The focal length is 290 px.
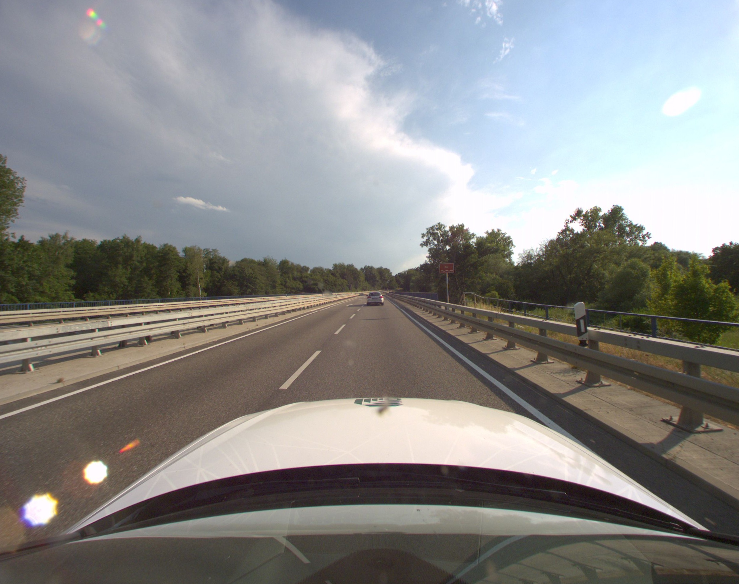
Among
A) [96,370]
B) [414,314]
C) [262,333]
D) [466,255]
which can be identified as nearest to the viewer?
[96,370]

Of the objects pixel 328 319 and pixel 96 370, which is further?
pixel 328 319

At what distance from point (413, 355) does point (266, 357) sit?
3401 mm

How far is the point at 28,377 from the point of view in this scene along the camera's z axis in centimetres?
518

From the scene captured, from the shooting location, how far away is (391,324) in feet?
42.8

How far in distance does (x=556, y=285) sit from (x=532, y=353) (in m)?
78.2

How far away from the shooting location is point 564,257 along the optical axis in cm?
6239

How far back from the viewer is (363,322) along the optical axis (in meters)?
14.1

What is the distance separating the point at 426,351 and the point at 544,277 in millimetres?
75584

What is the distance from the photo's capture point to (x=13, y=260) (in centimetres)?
3564

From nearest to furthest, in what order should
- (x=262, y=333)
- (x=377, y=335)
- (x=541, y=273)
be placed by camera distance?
(x=377, y=335), (x=262, y=333), (x=541, y=273)

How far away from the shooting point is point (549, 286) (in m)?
71.2

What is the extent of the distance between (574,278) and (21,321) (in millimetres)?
83726

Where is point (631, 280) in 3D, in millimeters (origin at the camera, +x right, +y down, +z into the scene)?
(34298, -1450, 36829)

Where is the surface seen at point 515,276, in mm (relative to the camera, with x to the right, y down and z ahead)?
(40083, -4152, 77524)

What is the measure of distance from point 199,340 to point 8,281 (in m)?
44.7

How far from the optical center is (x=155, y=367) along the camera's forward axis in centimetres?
598

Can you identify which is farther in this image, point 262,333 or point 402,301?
point 402,301

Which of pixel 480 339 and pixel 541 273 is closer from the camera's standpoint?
pixel 480 339

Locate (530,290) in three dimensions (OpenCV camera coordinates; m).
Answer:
(39.23, -0.39, 68.97)

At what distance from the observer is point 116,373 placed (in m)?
5.51

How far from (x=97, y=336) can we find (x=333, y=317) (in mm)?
10654

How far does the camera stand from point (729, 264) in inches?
2337
